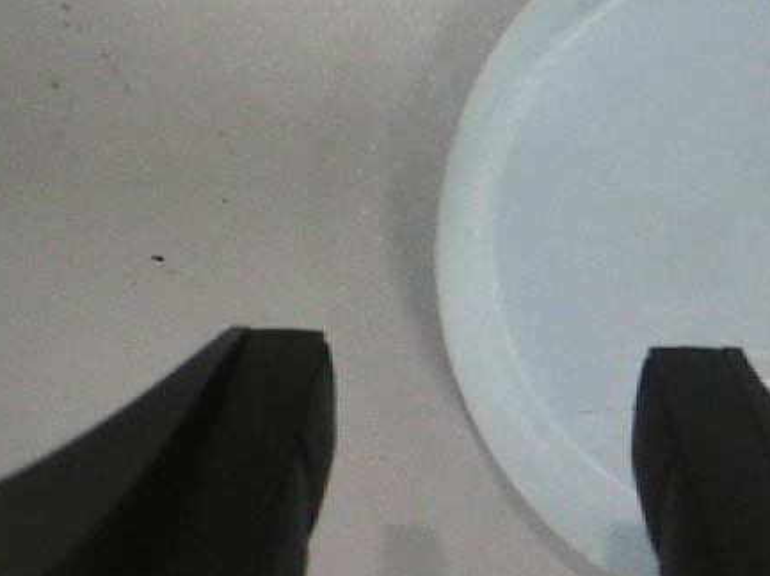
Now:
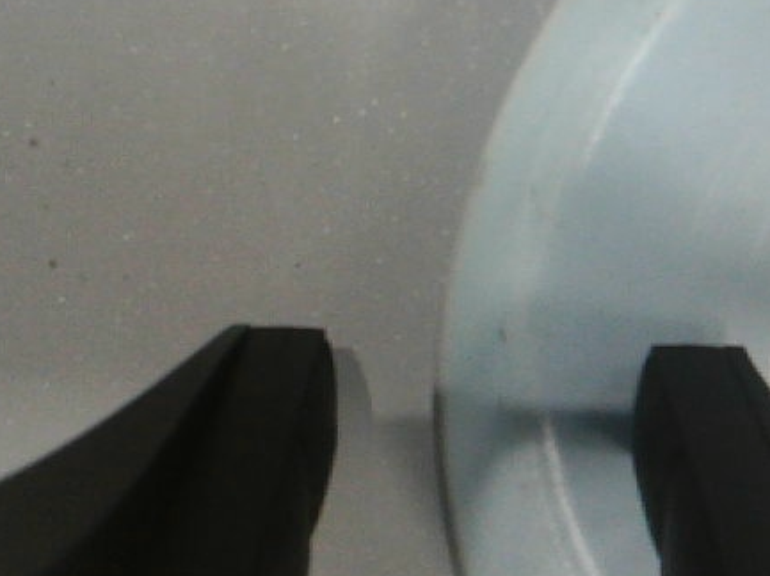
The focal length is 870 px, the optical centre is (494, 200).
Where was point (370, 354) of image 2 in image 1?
[404, 260]
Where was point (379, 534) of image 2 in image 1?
[408, 370]
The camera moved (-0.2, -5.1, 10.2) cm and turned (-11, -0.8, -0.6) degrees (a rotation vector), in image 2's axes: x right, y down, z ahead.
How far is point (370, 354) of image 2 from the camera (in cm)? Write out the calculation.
Same point in image 1: (404, 260)
Lens distortion: small
With the camera's turn undone = (404, 260) rotated by (11, 0.8, 0.6) degrees = (416, 91)
Disparity in y = 91 − 354 = -263 px
Pixels from centre = 91 − 200 = -109 px
Depth = (focal length × move down − pixels from centre × move ahead) / disparity = (870 × (-5.1) − (-109) × 10.2) / (-263) = (-4437 − (-1111.8)) / (-263) = -3325.2 / (-263) = 12.6 cm
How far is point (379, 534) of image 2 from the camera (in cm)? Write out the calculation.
Same point in image 1: (408, 370)
Lens distortion: small
With the camera's turn undone = (408, 370) rotated by (11, 0.8, 0.6) degrees = (421, 200)
Disparity in y = 200 − 534 = -334 px
Pixels from centre = 200 − 200 = 0 px
Depth = (focal length × move down − pixels from centre × move ahead) / disparity = (870 × (-5.1) − 0 × 10.2) / (-334) = (-4437 − 0) / (-334) = -4437 / (-334) = 13.3 cm
